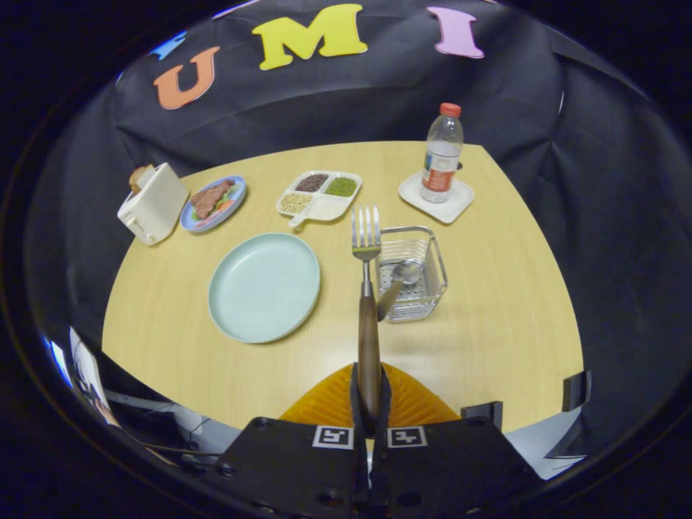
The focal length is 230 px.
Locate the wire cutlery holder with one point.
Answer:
(422, 310)

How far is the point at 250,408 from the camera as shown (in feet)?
0.83

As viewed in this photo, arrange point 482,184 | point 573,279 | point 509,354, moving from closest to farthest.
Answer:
1. point 509,354
2. point 482,184
3. point 573,279

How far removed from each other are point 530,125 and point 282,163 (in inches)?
33.68

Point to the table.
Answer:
(499, 345)

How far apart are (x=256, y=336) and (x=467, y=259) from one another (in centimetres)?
35.5

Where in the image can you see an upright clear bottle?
(442, 154)

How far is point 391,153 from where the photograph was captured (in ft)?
1.83

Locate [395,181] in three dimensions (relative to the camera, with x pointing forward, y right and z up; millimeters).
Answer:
(481, 105, 200)

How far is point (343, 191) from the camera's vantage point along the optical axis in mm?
469

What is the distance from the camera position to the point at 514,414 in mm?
177

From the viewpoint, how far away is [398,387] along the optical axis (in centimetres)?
10.0

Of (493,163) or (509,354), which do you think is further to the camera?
(493,163)

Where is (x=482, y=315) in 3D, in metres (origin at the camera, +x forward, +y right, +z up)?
(0.277, 0.190, -0.091)

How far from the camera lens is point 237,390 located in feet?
0.89

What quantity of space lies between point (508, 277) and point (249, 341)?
41.2 centimetres

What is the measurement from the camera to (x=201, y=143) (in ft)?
2.14

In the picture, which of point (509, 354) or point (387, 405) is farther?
point (509, 354)

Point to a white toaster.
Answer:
(153, 203)

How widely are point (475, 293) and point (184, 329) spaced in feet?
1.70

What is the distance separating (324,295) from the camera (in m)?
0.35
